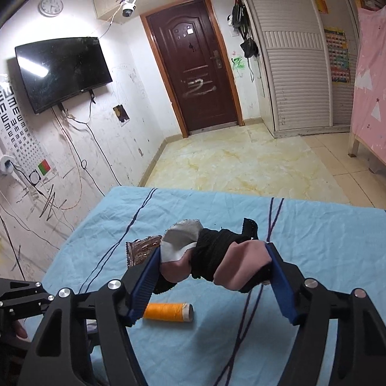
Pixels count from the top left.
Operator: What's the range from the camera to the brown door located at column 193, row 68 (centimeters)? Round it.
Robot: 200 centimeters.
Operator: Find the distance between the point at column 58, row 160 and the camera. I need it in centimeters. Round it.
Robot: The point at column 58, row 160 sits about 91 centimeters away.
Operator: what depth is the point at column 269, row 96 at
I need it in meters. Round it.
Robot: Its depth is about 1.58 meters.
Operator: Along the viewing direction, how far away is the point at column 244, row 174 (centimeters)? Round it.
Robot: 153 centimeters from the camera.
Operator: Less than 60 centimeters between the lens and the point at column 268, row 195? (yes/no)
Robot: no
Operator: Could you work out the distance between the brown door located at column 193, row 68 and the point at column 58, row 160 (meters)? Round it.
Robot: About 1.97 meters, straight-line.
